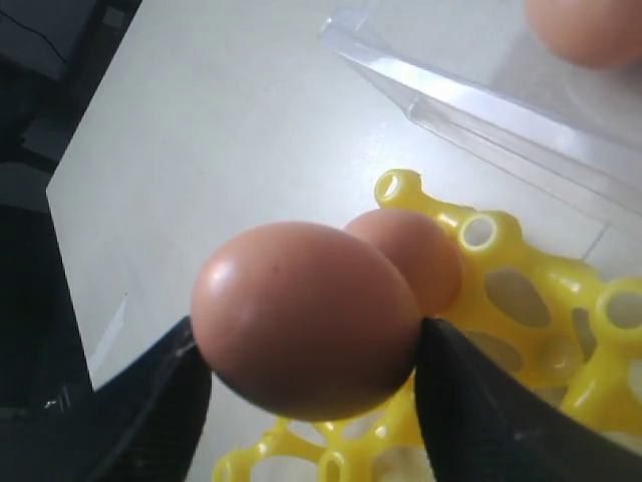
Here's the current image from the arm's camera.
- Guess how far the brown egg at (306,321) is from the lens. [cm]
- It's 8.9 cm away.
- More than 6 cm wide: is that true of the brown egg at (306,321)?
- nope
